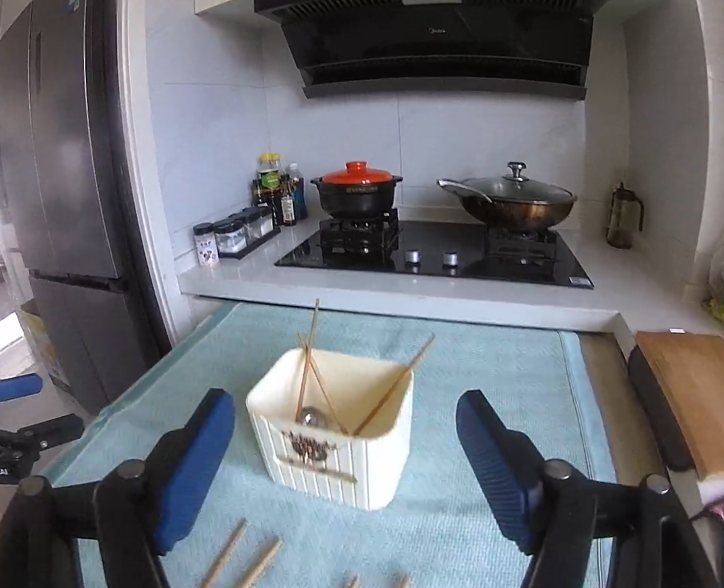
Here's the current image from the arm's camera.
* **shallower of the light blue cloth at (502, 376) and the spot at pixel (302, 128):** The light blue cloth at (502, 376)
* **larger camera distance the spot at pixel (367, 481) or the spot at pixel (97, 22):** The spot at pixel (97, 22)
* **deeper of the spot at pixel (30, 266) and the spot at pixel (203, 546):** The spot at pixel (30, 266)
* **the spot at pixel (207, 587) camera distance:** 27.6 centimetres
